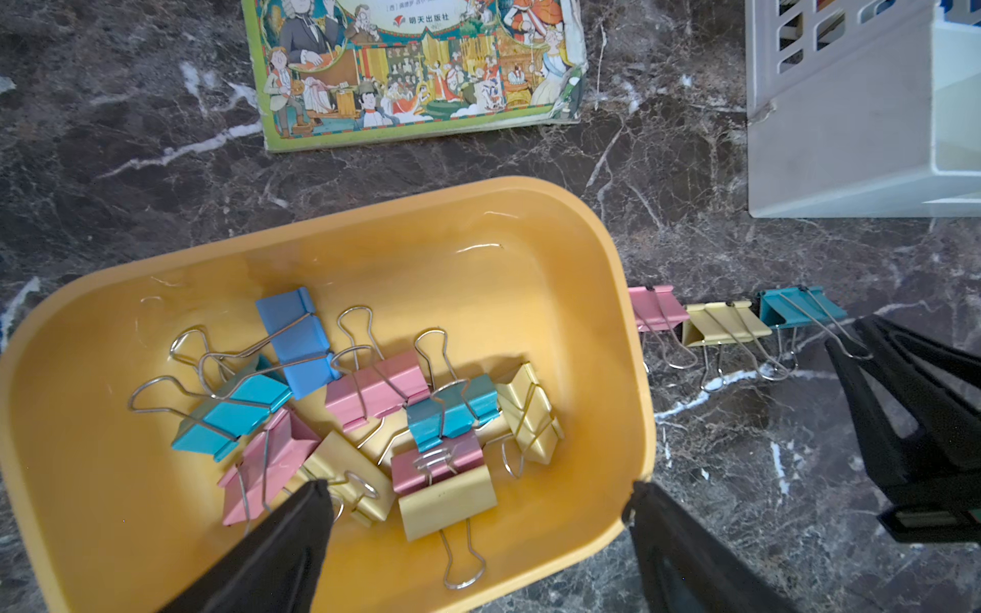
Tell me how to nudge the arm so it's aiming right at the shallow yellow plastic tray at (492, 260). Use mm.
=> Right 8 millimeters, up 17 millimeters
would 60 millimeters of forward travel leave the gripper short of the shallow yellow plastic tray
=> Yep
